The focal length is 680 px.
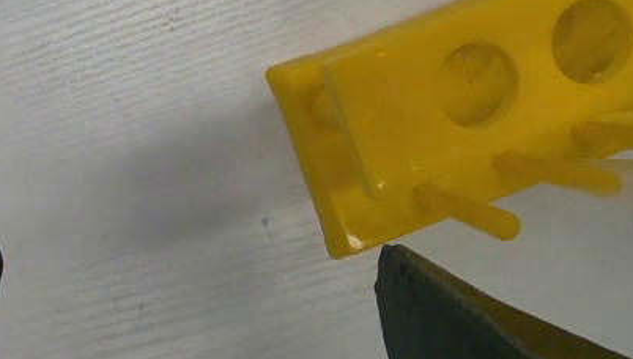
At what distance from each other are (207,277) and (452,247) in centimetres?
9.9

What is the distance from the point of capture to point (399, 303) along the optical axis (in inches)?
5.29

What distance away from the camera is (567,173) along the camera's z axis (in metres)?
0.19

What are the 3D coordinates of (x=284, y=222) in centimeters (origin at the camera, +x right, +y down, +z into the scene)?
(-1.3, 1.7, 27.0)

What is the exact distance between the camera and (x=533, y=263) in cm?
29.2

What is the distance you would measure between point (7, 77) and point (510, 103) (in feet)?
0.58

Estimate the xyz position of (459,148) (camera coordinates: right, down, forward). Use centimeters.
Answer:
(3.6, -0.8, 18.4)

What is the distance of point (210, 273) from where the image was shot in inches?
10.51

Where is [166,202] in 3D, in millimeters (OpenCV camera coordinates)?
(-59, 9, 260)

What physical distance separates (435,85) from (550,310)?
0.15 metres

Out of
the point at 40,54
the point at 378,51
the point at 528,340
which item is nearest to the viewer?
the point at 528,340

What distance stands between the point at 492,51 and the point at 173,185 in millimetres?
130

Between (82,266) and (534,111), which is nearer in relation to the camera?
(534,111)

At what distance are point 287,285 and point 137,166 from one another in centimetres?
7.6

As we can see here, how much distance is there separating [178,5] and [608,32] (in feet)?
0.47

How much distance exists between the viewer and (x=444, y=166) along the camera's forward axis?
0.18m

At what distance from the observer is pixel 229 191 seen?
264 mm

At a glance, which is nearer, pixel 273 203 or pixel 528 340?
pixel 528 340

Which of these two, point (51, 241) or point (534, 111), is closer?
point (534, 111)

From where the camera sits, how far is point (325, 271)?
27.6 centimetres

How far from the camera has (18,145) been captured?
0.807 ft

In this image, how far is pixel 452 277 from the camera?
12.2cm

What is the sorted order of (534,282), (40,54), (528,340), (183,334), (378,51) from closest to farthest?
(528,340)
(378,51)
(40,54)
(183,334)
(534,282)
